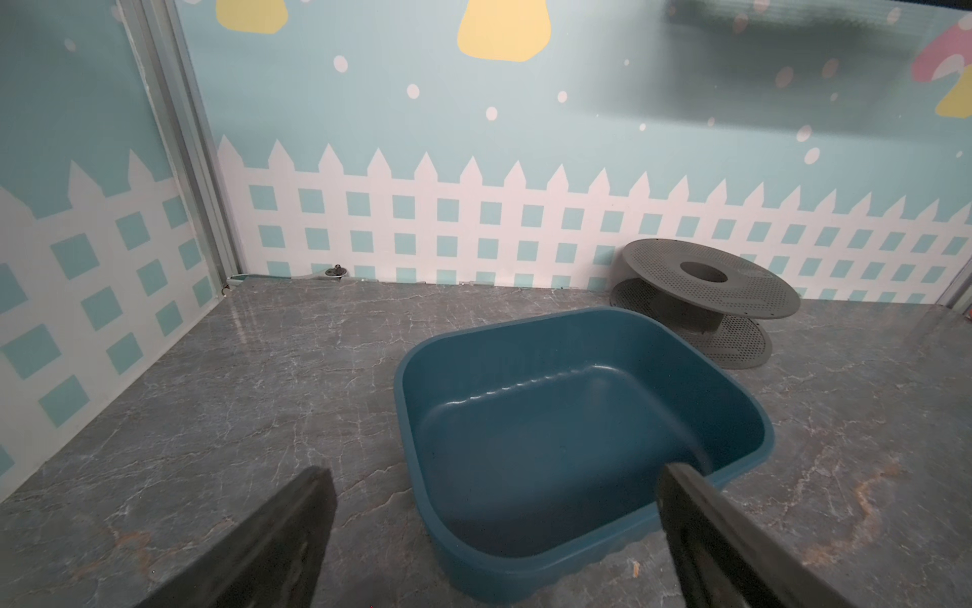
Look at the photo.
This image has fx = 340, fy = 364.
[request] Is the grey spool @ column 737, row 345 inside 1000 millimeters of the manipulator's finger tips?
[reply] yes
